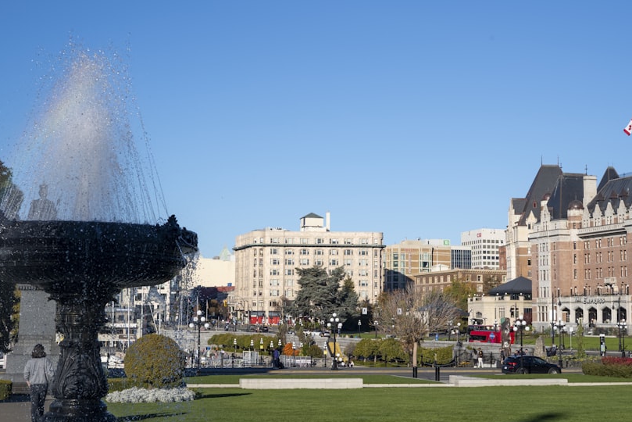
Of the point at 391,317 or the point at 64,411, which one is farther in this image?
the point at 391,317

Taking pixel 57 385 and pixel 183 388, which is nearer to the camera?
pixel 57 385

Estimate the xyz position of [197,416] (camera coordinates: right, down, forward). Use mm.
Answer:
(-2553, 4426, 19211)

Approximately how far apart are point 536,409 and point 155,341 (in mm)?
9865

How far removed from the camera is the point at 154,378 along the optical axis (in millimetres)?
22846

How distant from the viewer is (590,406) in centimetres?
2246

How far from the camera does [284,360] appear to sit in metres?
63.5

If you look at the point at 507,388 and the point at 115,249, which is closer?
the point at 115,249

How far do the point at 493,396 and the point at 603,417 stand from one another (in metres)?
6.45

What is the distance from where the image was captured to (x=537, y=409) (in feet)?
70.5

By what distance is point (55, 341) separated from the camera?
87.0ft

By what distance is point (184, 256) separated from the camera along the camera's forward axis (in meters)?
10.6

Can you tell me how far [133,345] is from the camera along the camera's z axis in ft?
77.9

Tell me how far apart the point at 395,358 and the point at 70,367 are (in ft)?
171

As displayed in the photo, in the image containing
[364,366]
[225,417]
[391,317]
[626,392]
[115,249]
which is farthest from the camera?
[391,317]

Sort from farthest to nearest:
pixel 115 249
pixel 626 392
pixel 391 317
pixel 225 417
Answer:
pixel 391 317, pixel 626 392, pixel 225 417, pixel 115 249

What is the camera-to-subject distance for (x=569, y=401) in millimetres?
24245

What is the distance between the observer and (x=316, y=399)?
77.9 ft

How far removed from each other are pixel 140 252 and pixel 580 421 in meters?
12.2

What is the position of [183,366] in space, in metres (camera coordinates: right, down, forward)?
(-3.51, 4.09, 23.57)

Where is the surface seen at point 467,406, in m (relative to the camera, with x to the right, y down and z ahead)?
(3.73, 4.82, 21.94)

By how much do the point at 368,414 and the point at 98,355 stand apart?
10314 millimetres

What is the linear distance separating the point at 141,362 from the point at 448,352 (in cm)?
3654
